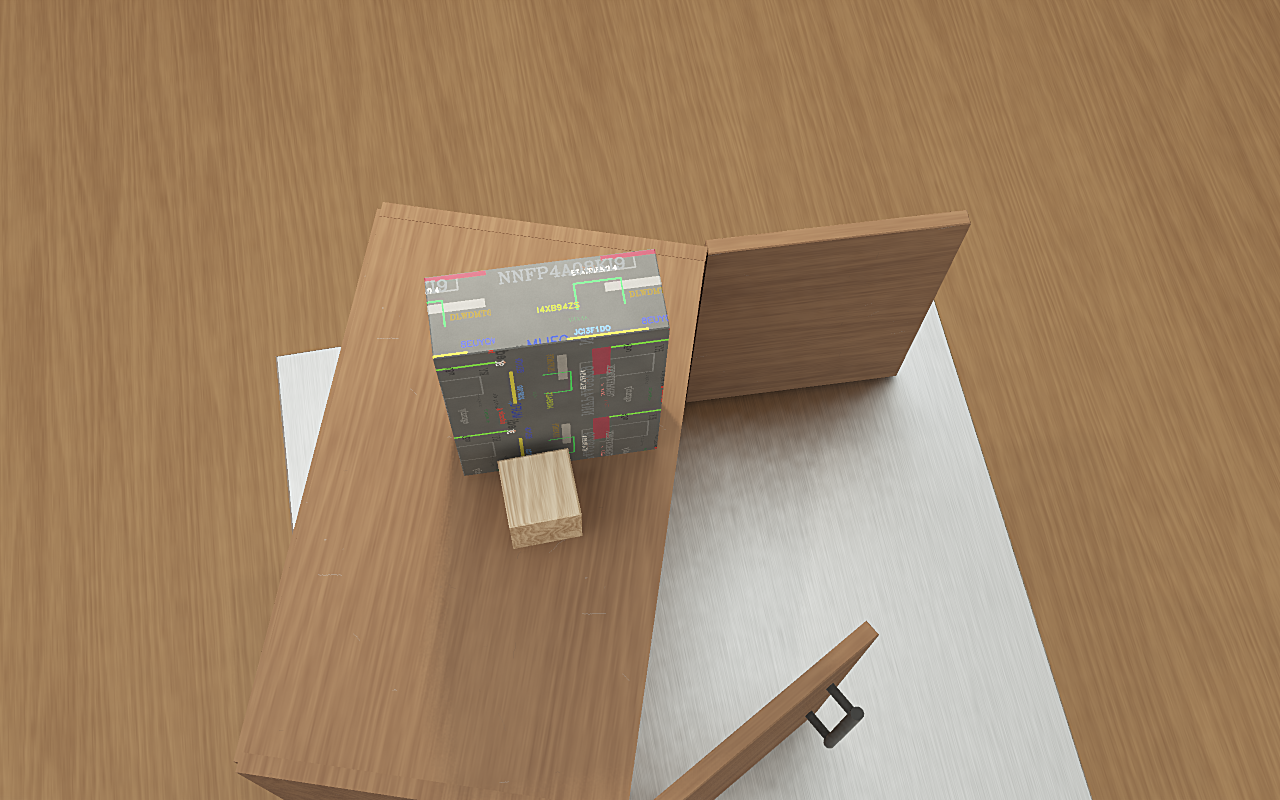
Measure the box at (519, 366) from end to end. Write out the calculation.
True size ≈ 14.9 cm
Edges: (438, 377), (667, 348)
Size in the image = √((667 - 438)² + (377 - 348)²) = 231 px
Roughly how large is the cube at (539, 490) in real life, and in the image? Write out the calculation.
True size ≈ 6.6 cm
Edges: (533, 455), (549, 541)
Size in the image = √((549 - 533)² + (541 - 455)²) = 87 px
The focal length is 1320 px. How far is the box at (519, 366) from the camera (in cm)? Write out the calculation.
Distance = focal length · true size / size in the image = 1320 · 14.9 / 231 = 85.1 cm
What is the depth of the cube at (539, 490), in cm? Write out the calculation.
Distance = focal length · true size / size in the image = 1320 · 6.6 / 87 = 100.1 cm
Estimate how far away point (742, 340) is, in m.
1.26
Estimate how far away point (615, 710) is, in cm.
94.6
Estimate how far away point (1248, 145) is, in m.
2.47
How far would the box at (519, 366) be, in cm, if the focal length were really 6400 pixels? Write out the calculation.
Distance = focal length · true size / size in the image = 6400 · 14.9 / 231 = 412.8 cm
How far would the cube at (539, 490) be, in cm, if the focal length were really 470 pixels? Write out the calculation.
Distance = focal length · true size / size in the image = 470 · 6.6 / 87 = 35.7 cm
